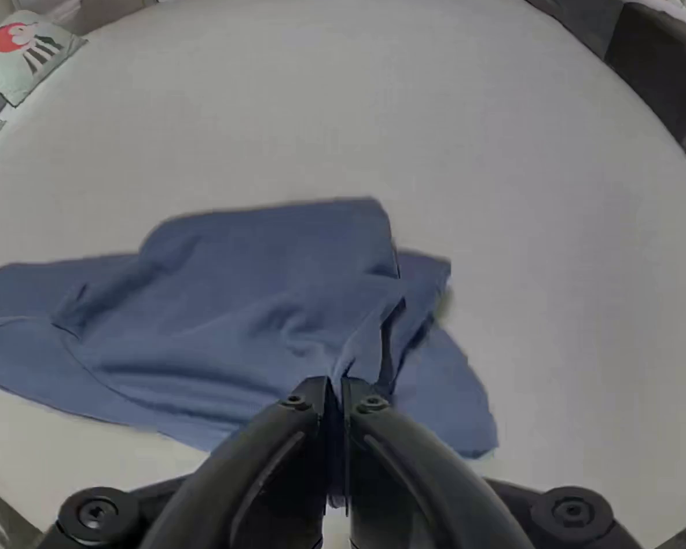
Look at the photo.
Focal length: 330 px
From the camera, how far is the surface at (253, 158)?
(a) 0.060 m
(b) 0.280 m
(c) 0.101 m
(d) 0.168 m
b
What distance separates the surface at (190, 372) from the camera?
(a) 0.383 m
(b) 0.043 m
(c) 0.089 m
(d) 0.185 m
d
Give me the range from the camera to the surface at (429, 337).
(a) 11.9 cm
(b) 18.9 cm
b
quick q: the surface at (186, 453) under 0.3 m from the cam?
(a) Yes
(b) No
a
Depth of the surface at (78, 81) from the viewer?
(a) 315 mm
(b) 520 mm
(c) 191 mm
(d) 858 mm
b
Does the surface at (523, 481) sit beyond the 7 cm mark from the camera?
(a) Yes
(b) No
a
